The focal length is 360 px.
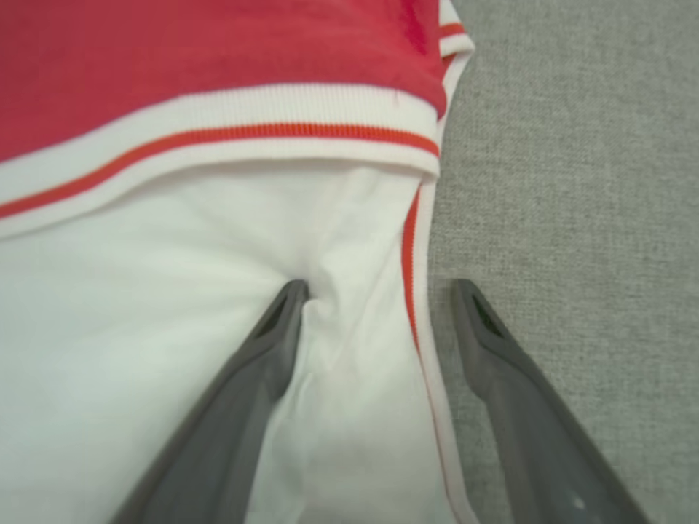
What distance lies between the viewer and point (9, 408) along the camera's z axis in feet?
0.287

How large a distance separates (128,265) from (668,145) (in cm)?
16.5

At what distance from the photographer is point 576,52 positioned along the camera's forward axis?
0.372 ft

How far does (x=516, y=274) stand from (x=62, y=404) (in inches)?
4.78

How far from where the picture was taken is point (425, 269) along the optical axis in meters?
0.095

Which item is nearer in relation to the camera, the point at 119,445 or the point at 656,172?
the point at 119,445

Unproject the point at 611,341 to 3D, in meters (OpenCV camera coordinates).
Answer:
(0.075, 0.023, 0.099)

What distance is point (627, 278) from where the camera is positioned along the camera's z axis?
0.336 feet

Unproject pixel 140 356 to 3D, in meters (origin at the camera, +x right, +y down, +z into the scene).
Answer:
(-0.051, 0.023, 0.089)

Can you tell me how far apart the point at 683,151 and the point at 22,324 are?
20.0 centimetres

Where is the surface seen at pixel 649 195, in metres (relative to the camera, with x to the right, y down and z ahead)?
(0.094, -0.021, 0.107)

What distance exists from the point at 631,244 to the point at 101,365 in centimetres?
15.0

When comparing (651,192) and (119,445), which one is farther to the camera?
(651,192)

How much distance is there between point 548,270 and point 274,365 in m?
0.079

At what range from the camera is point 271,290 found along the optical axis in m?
0.095

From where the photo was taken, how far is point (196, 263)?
0.094 m

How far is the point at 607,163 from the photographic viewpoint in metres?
0.108

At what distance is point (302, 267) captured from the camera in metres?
0.094

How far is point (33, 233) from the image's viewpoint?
93 millimetres

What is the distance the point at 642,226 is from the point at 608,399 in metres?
0.053
